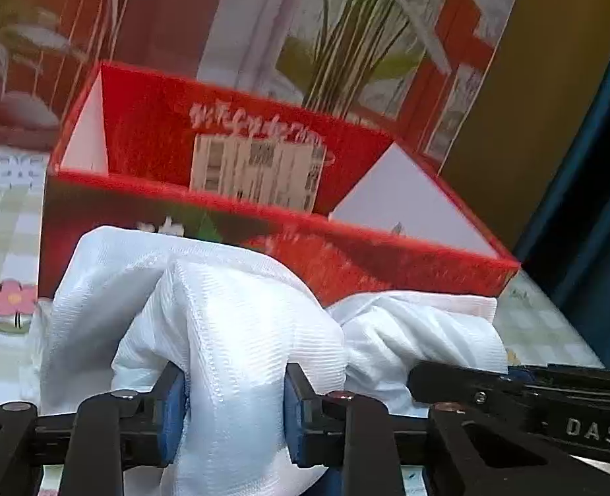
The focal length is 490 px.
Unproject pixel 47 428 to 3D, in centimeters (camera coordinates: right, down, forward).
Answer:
(-4.9, 3.6, 8.2)

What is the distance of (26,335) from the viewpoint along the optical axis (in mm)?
277

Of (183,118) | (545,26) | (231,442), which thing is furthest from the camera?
(545,26)

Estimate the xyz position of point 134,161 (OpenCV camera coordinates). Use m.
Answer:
(-0.158, -0.082, 0.440)

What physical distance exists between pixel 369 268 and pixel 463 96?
1.618 feet

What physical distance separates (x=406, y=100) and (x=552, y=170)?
0.358m

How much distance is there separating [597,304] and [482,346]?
0.527 meters

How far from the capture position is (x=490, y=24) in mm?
621

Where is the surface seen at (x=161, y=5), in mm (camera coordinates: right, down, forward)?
(-161, -289, 518)

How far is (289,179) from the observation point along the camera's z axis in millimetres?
492

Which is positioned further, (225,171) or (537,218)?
(537,218)

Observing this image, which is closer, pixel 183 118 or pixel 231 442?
pixel 231 442

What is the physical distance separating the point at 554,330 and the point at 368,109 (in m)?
0.380

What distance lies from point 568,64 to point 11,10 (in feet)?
2.739

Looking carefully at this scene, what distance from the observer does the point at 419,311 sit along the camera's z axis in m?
0.222

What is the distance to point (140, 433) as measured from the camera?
91 mm

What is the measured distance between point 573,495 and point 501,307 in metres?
0.539

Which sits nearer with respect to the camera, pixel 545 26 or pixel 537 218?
pixel 545 26

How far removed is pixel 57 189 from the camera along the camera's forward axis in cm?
21.5

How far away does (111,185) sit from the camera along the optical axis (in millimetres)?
222

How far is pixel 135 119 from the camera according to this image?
41.9cm

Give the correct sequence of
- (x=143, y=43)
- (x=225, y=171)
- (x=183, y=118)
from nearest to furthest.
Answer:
(x=183, y=118) → (x=225, y=171) → (x=143, y=43)

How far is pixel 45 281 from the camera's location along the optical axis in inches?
9.52
